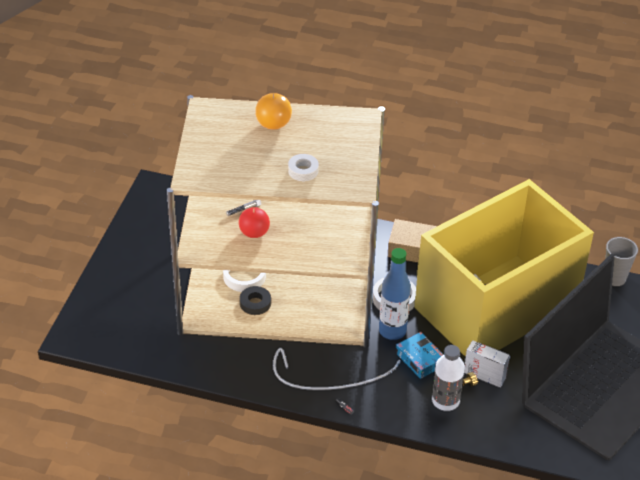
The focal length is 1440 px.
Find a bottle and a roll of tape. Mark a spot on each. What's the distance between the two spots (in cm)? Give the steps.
Bottle: at (448, 379), depth ≈ 286.0 cm
Roll of tape: at (258, 306), depth ≈ 308.1 cm
Offset across the image ≈ 41.0 cm
Depth offset = 308.1 − 286.0 = 22.1 cm
Straight-line distance = √(offset across the image² + depth offset²) = √(41.0² + 22.1²) = 46.6 cm
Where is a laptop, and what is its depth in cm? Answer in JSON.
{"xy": [585, 368], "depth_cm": 299.9}
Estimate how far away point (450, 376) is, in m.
2.854
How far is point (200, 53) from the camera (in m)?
4.897
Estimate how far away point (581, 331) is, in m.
3.003
